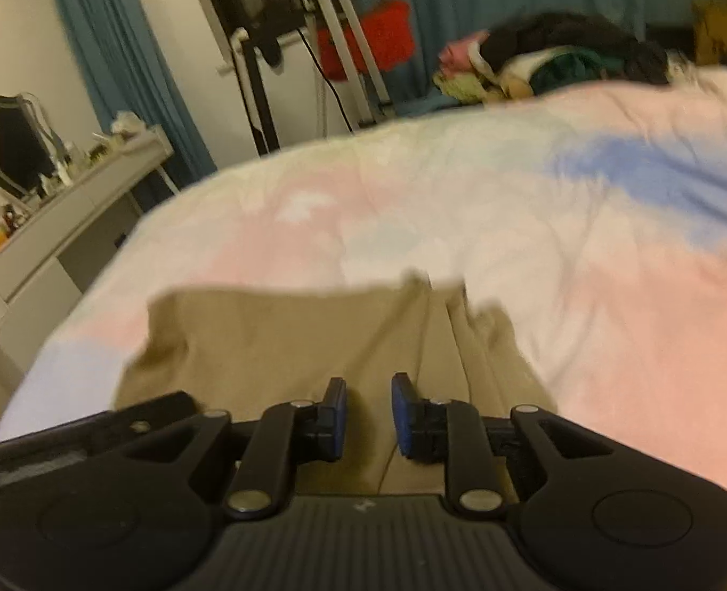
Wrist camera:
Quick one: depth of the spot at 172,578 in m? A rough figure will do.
Looks like 0.04 m.

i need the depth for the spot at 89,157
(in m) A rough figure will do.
About 1.51 m from the camera.

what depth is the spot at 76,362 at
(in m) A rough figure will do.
Around 0.39 m.

